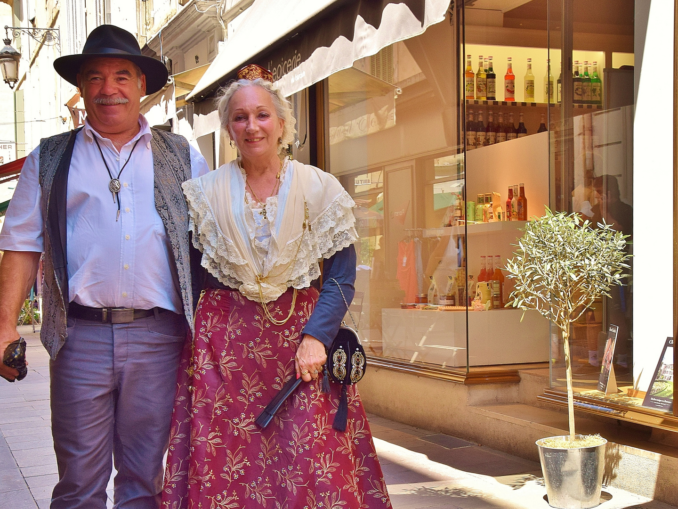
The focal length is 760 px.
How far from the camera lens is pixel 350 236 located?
2.78 m

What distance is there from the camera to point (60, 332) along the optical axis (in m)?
2.62

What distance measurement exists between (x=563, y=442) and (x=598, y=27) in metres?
2.72

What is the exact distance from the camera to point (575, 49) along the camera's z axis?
5.11 m

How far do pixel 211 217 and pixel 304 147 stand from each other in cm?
539

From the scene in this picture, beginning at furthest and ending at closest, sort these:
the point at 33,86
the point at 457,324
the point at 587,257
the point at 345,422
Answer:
the point at 33,86 → the point at 457,324 → the point at 587,257 → the point at 345,422

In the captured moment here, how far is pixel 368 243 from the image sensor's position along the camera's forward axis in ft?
24.0

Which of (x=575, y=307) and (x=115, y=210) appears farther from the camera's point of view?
(x=575, y=307)

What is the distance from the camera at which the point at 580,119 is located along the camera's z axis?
5083 millimetres

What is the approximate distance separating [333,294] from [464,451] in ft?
10.1

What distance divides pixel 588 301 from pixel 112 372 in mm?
3190

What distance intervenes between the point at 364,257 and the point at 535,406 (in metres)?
2.40

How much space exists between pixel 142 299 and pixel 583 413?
11.2 feet

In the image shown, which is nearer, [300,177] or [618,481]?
[300,177]

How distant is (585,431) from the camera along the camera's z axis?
4822 mm

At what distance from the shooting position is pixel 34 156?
272cm

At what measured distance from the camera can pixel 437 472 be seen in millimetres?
4865

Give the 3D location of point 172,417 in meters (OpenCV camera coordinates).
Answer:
(-0.60, 0.59, 2.75)

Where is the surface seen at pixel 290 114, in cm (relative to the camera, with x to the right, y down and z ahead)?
(-18, -53, 288)

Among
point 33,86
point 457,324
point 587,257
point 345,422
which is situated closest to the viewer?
point 345,422

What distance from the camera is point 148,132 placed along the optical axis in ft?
9.47

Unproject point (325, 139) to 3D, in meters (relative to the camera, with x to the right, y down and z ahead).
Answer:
(-0.14, -1.18, 7.82)

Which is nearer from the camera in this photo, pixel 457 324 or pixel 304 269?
pixel 304 269
